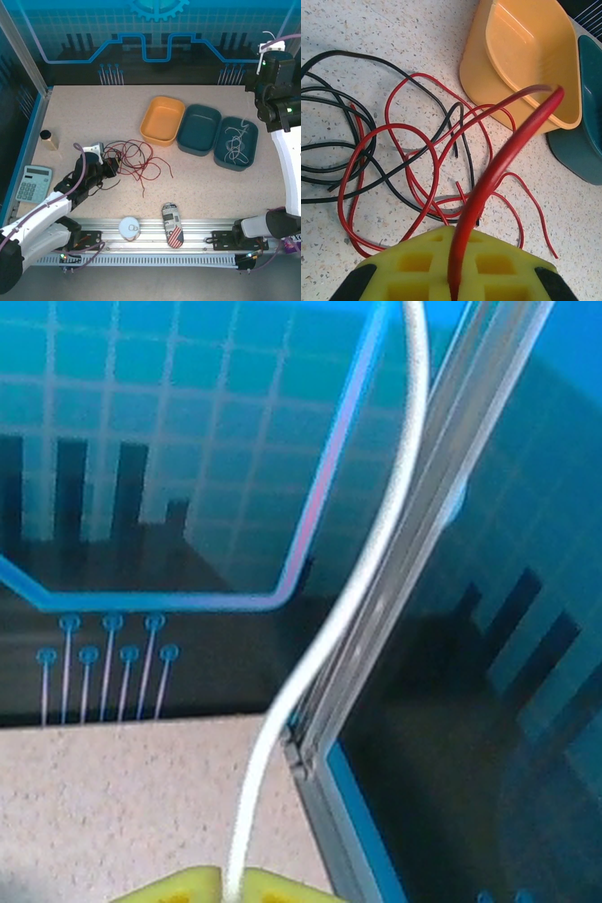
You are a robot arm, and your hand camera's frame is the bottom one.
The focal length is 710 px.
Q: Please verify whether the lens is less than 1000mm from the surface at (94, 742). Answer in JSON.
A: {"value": true}
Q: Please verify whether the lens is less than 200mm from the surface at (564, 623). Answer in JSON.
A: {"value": false}
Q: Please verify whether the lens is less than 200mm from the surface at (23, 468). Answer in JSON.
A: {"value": false}
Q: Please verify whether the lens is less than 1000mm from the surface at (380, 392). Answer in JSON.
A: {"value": true}
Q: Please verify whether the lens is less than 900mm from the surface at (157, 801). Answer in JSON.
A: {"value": true}
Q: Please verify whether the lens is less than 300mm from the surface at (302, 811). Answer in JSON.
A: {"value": false}
